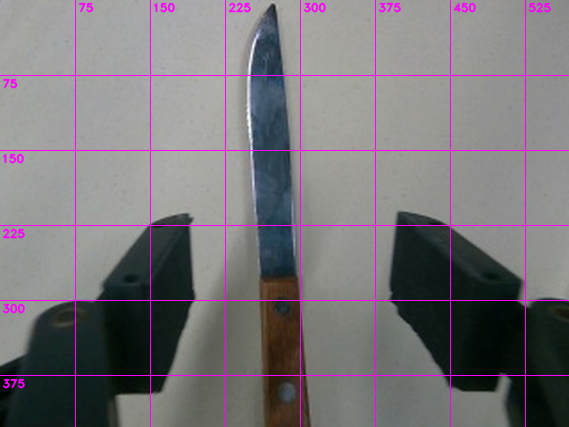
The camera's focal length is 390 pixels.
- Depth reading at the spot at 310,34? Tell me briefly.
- Looks like 0.166m.
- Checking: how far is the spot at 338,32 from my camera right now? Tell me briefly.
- The spot at 338,32 sits about 0.167m away.
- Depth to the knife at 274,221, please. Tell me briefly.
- Estimated at 0.147m.
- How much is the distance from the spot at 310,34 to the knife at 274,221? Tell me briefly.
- That's roughly 0.083m.
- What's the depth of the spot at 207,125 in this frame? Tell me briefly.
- Estimated at 0.155m.
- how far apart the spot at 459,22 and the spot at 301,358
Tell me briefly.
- The distance is about 0.158m.
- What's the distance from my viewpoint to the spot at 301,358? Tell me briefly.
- About 0.137m.
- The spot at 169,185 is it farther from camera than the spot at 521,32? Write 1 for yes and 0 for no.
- 0
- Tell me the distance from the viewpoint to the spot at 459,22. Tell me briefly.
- It's 0.174m away.
